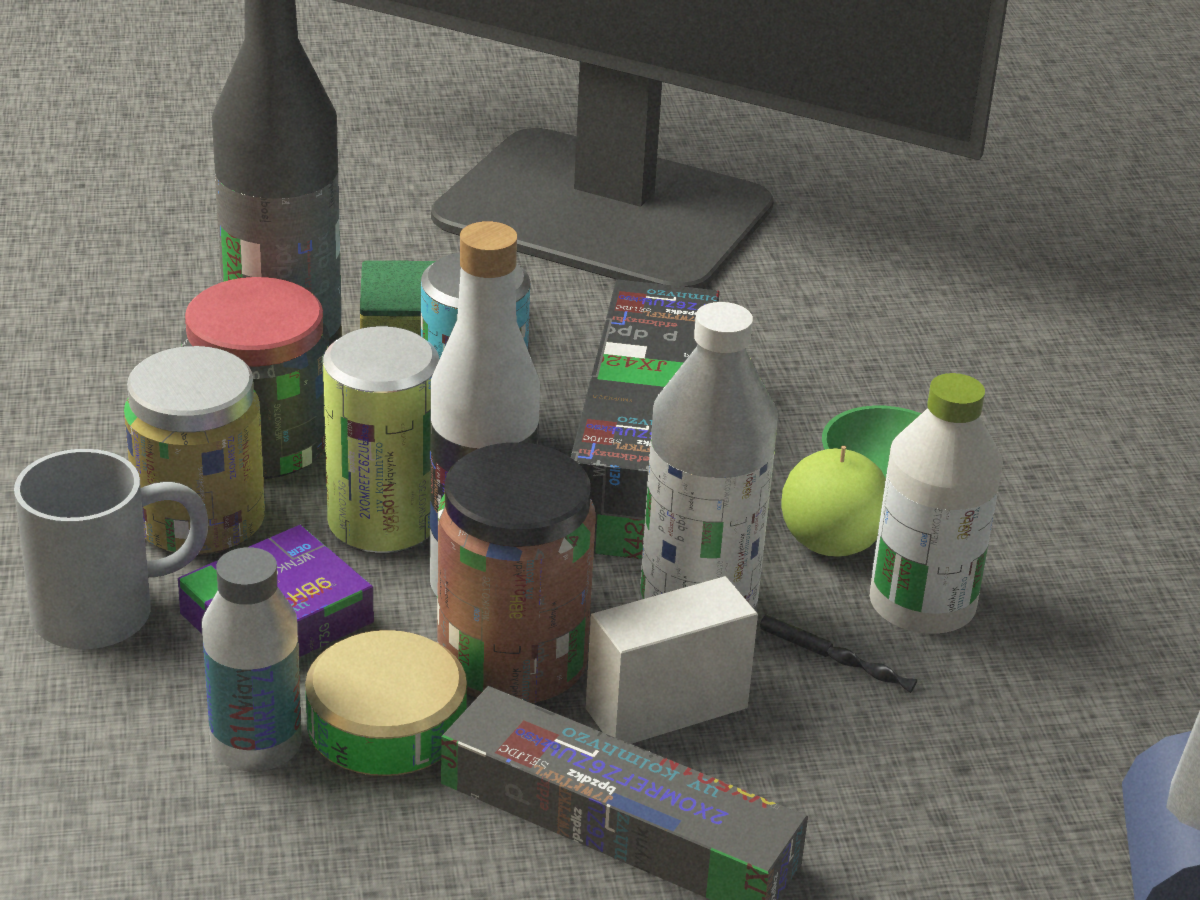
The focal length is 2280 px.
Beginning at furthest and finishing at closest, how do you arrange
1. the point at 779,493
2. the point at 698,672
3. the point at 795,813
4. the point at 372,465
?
the point at 779,493 > the point at 372,465 > the point at 698,672 > the point at 795,813

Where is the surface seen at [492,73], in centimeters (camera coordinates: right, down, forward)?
(-8.9, -31.0, 187.8)

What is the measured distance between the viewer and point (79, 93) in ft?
5.954

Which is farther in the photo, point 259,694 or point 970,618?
point 970,618

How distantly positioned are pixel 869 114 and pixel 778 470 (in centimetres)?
27.8

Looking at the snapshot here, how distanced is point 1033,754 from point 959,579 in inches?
4.46

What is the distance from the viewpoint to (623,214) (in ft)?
5.493

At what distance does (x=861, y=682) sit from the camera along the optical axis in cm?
127.2

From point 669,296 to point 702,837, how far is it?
459mm

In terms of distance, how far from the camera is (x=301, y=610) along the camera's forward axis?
1.258m

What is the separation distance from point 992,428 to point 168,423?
1.766 ft

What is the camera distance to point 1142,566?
1371 millimetres

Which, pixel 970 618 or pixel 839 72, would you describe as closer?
pixel 970 618

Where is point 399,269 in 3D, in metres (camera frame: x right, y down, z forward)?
(-0.136, -0.122, 1.545)

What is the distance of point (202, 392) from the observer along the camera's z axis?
4.242ft

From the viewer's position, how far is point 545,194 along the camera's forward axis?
5.557ft

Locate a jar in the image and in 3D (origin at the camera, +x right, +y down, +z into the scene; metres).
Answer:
(197, 443), at (-0.227, -0.004, 1.286)

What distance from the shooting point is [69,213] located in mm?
1658
